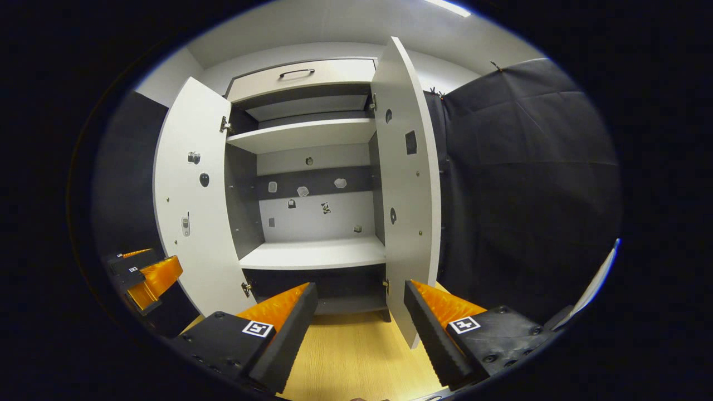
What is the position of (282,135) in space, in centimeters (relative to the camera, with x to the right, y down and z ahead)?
(-24.2, -25.2, 49.7)

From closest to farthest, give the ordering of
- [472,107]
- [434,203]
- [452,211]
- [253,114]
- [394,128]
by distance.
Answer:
[434,203]
[394,128]
[253,114]
[472,107]
[452,211]

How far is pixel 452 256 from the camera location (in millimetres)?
1096

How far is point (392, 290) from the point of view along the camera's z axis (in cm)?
42.3

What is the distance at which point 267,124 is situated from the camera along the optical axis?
0.673m

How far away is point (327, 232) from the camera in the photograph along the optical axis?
2.525 ft

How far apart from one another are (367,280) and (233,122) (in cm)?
86.9

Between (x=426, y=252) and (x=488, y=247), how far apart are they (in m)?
0.916

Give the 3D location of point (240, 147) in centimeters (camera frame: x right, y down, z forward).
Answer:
(-43.3, -24.0, 52.8)

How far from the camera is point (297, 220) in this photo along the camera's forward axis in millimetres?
752

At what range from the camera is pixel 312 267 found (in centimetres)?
48.9

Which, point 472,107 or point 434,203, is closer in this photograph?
point 434,203

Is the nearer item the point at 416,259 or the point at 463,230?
the point at 416,259

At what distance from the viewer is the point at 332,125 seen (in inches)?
18.55

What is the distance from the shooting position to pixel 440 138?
1040mm

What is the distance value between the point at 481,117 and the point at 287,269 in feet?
4.079

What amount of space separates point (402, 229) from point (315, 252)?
0.382m
